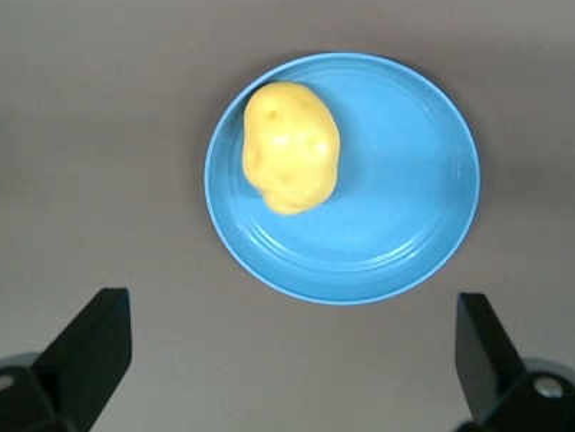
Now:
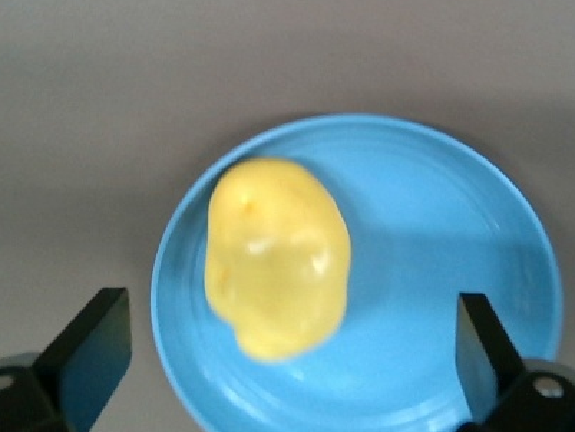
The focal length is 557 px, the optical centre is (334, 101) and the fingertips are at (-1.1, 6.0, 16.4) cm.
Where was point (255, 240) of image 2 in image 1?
[277, 135]
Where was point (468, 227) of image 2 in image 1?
[420, 133]
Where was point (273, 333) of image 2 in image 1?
[288, 196]
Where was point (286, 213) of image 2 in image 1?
[297, 117]
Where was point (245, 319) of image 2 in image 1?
[271, 186]
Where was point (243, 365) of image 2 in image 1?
[262, 222]
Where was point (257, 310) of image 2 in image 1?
[278, 181]
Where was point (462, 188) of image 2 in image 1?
[418, 105]
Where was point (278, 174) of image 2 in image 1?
[291, 92]
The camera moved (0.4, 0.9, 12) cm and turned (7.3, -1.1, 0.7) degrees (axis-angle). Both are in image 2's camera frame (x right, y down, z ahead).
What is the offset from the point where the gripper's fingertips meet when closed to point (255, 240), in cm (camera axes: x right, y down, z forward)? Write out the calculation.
Same point in image 1: (277, 135)
Lens distortion: small
With the camera's turn undone = (277, 135) rotated by (-7.3, 1.1, -0.7) degrees = (288, 208)
Shift in x = 288 − 255 = 33 px
Pixels from centre = 288 − 334 = -46 px
Depth = (focal length × move right − pixels from centre × move ahead) ÷ shift = (557 × 0.4 − (-46) × 12) ÷ 33 = (222.8 − (-552)) ÷ 33 = 774.8 ÷ 33 = 23.5 cm
Right of the camera = (x − centre x) × depth ÷ focal length = (255 − 334) × 23.5 ÷ 557 = -3.3 cm
Down from the camera = (y − centre y) × depth ÷ focal length = (240 − 101) × 23.5 ÷ 557 = 5.9 cm
From the fingertips = (right, down, depth) − fingertips = (-3.3, 5.9, 23.5) − (-1.1, 6.0, 16.4) = (-2.2, -0.1, 7.1) cm
Would closing now pinch that exact spot? no
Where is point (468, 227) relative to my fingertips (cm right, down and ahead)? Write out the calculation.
Same point in image 1: (420, 133)
Lens distortion: small
With the camera's turn undone = (420, 133) rotated by (-7.3, 1.1, -0.7) degrees = (433, 204)
Shift in x = 433 − 468 = -35 px
Pixels from centre = 433 − 334 = 99 px
Depth = (focal length × move right − pixels from centre × move ahead) ÷ shift = (557 × 0.4 − 99 × 12) ÷ (-35) = (222.8 − 1188) ÷ (-35) = -965.2 ÷ (-35) = 27.6 cm
Right of the camera = (x − centre x) × depth ÷ focal length = (468 − 334) × 27.6 ÷ 557 = 6.6 cm
Down from the camera = (y − centre y) × depth ÷ focal length = (227 − 101) × 27.6 ÷ 557 = 6.2 cm
From the fingertips = (right, down, depth) − fingertips = (6.6, 6.2, 27.6) − (-1.1, 6.0, 16.4) = (7.7, 0.2, 11.2) cm
Would closing now pinch that exact spot? no
